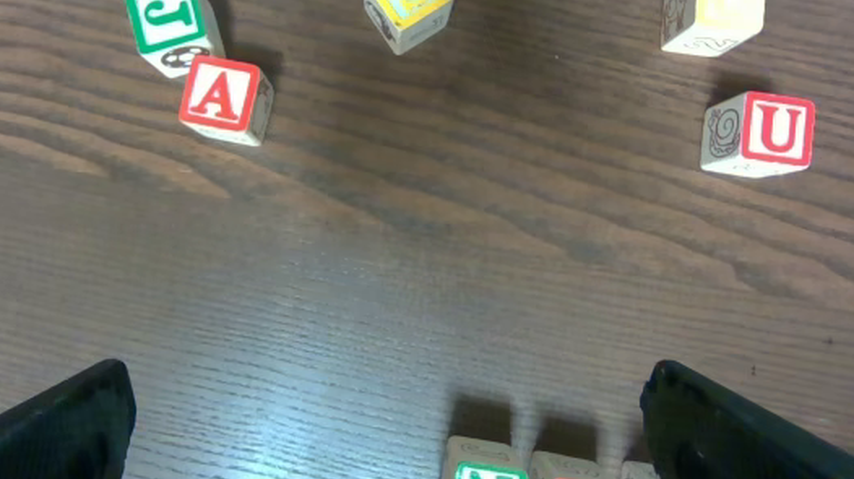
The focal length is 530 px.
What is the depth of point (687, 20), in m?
0.233
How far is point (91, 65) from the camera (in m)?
0.256
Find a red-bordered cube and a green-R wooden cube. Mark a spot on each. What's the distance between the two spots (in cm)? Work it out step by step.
Red-bordered cube: at (229, 93), depth: about 22.3 cm
Green-R wooden cube: at (169, 7), depth: about 22.6 cm
Difference across the image: about 4.7 cm
Depth difference = 22.6 - 22.3 = 0.3 cm
Total distance = sqrt(difference across the image^2 + depth difference^2) = sqrt(4.7^2 + 0.3^2) = 4.7 cm
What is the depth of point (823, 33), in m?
0.256
